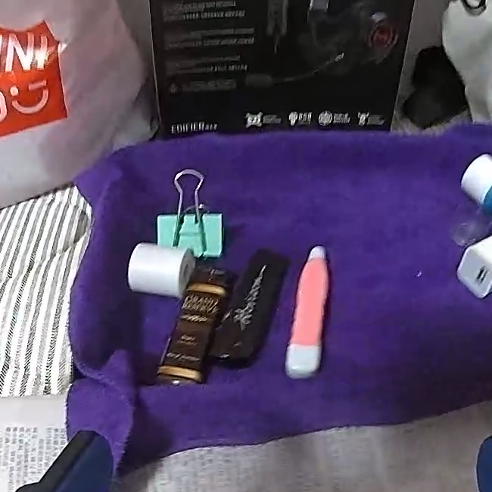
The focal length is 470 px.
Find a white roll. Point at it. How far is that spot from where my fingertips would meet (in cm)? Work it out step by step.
Where the fingertips would meet: pixel (295, 429), depth ≈ 13.1 cm
White roll: pixel (157, 269), depth ≈ 24.8 cm
Ahead = object depth - fingertip depth = 24.8 - 13.1 = 11.7 cm
Right of the fingertips ≈ -7.6 cm
Down from the fingertips ≈ -5.6 cm
Total distance = √(ahead² + right² + down²) = √(11.7² + (-7.6)² + (-5.6)²) = 15.0 cm
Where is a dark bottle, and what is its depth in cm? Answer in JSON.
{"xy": [194, 337], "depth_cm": 23.9}
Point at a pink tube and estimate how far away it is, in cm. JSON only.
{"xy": [307, 315], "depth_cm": 24.9}
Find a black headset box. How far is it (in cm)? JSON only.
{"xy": [284, 8], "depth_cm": 30.3}
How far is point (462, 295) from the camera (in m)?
0.28
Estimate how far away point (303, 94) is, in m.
0.37
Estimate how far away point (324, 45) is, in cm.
33.4
